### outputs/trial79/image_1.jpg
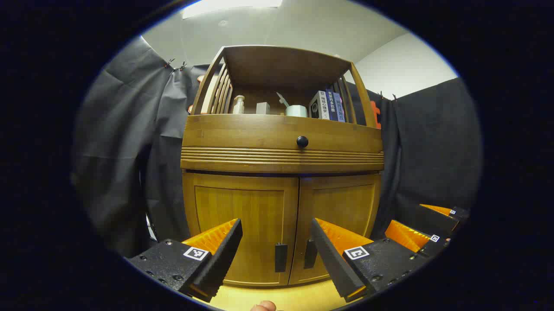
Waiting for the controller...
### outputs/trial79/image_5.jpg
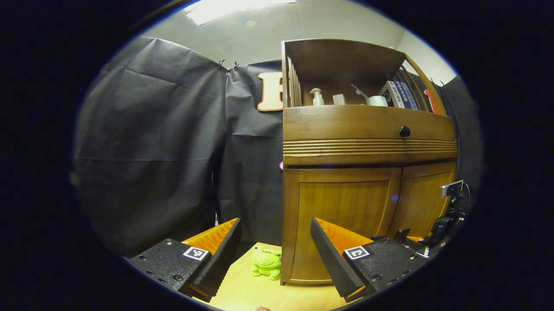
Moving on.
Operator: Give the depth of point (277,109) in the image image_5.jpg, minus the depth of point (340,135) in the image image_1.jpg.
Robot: 40.3 centimeters
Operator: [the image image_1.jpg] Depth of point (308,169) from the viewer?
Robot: 29.0 centimeters
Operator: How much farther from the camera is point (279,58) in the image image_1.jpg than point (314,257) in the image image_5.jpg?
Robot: 19.6 centimeters
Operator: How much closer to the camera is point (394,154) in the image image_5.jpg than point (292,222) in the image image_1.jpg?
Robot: 8.4 centimeters
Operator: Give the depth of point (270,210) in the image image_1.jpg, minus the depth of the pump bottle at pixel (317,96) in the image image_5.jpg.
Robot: -22.2 centimeters
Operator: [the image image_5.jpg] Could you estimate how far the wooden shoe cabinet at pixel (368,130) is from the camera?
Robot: 23.2 centimeters
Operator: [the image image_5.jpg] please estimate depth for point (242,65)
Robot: 78.5 centimeters
